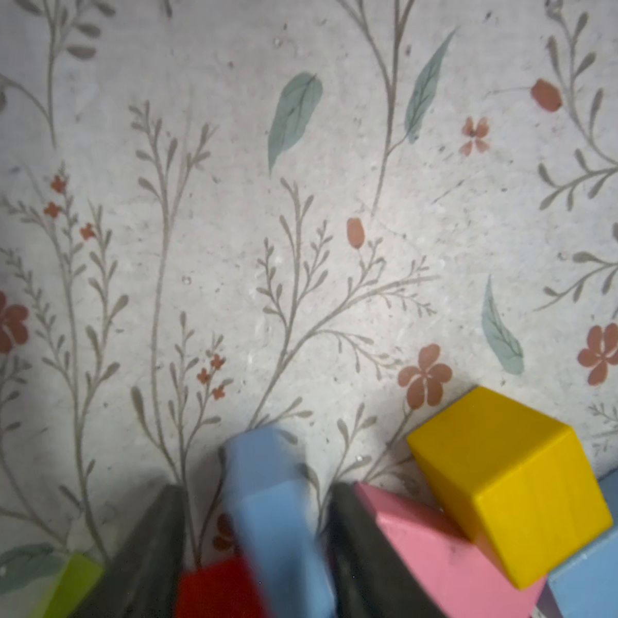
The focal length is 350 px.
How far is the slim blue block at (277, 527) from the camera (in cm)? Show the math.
True size ≈ 1.6 cm
Opposite edges: (237, 538), (305, 520)
Size in the image = sqrt((305 - 237)^2 + (538 - 520)^2) = 70 px
Depth = focal length * true size / size in the image = 350 * 1.6 / 70 = 8.0 cm
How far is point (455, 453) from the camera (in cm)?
9.7
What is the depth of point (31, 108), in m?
0.08
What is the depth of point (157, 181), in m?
0.09
